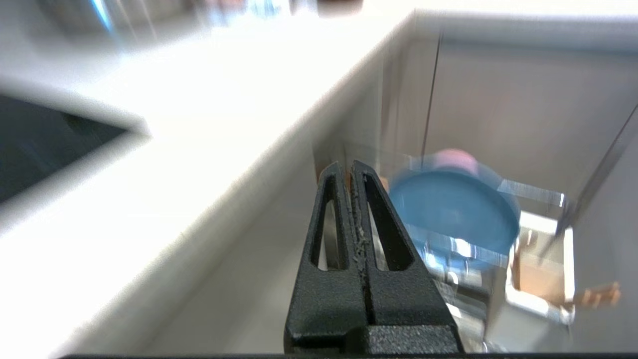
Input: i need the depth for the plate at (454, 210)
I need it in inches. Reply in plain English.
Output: Looks like 21.6 in.
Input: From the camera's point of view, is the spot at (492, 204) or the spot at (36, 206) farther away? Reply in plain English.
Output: The spot at (492, 204), by depth.
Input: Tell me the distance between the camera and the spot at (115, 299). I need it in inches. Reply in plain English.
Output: I'd say 6.3 in.
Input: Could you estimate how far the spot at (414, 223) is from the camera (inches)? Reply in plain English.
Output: Estimated at 22.1 in.
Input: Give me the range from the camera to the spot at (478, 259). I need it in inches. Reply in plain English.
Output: 19.5 in.
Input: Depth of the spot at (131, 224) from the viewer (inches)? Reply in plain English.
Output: 7.8 in from the camera.
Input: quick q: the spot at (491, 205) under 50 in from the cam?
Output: Yes
